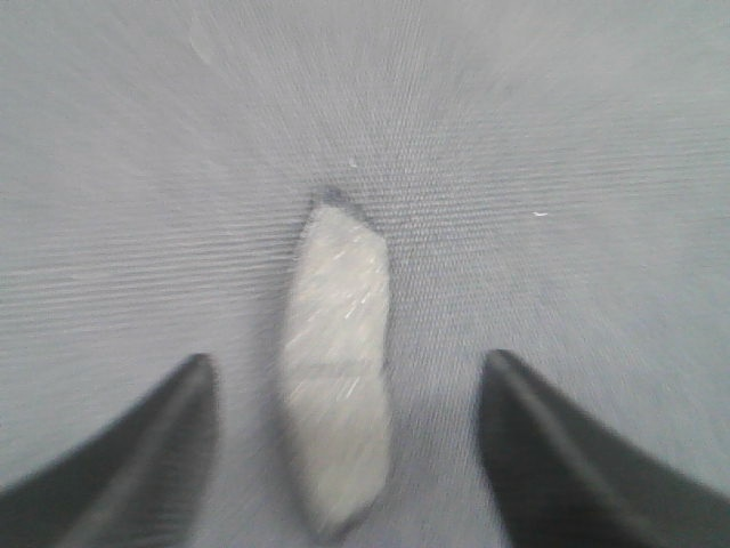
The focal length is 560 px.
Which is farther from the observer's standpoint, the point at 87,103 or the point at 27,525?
the point at 87,103

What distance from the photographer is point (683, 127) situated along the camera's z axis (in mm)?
239

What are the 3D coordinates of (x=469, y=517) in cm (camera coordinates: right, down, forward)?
(4.4, 10.1, 21.3)

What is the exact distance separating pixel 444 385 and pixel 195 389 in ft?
0.444

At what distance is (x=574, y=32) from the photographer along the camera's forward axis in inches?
9.24

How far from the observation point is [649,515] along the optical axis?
63 millimetres

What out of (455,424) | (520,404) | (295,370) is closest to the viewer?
(520,404)

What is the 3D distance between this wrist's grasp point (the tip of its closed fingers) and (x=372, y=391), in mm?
80

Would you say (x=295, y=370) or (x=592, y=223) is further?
(x=592, y=223)

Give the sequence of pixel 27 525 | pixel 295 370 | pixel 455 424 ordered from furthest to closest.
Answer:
pixel 455 424, pixel 295 370, pixel 27 525

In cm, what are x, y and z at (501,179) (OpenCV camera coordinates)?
(5.9, -2.7, 22.5)

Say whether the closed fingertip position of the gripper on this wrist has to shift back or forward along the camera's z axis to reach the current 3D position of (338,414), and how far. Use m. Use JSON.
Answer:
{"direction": "forward", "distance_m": 0.073}

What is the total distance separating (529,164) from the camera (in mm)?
227

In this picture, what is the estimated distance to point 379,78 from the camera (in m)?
0.221

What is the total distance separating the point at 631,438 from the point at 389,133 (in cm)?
15.3

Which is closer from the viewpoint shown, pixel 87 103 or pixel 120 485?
pixel 120 485

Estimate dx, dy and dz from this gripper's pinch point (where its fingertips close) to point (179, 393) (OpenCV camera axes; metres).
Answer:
(-0.030, -0.005, -0.024)

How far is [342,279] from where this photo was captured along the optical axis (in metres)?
0.200

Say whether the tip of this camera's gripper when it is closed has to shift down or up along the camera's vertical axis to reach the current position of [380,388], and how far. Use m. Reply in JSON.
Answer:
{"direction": "down", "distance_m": 0.020}

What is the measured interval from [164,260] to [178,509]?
0.406 feet

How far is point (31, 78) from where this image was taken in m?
0.201

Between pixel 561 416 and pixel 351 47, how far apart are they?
0.170 metres

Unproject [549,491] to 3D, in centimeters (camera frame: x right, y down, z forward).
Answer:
(2.9, 3.6, 8.5)

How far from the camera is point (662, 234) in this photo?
0.233 meters

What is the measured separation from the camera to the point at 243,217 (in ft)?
0.683

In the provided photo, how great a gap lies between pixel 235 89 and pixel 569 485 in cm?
17.9
